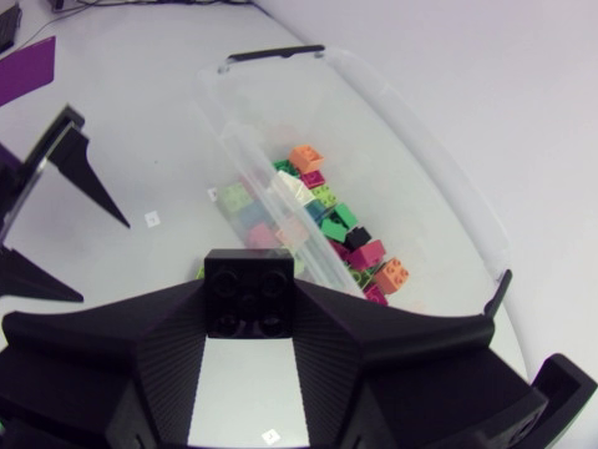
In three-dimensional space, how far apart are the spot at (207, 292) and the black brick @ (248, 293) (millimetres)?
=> 14
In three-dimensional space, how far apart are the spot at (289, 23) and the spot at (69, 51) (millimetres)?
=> 542
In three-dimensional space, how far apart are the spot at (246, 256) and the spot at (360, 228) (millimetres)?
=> 260
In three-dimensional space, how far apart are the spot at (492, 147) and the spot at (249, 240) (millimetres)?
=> 417
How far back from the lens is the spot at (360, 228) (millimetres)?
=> 340
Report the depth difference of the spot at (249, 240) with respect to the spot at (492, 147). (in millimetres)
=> -101
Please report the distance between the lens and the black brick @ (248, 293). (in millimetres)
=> 96
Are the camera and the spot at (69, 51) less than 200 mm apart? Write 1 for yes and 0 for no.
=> 0
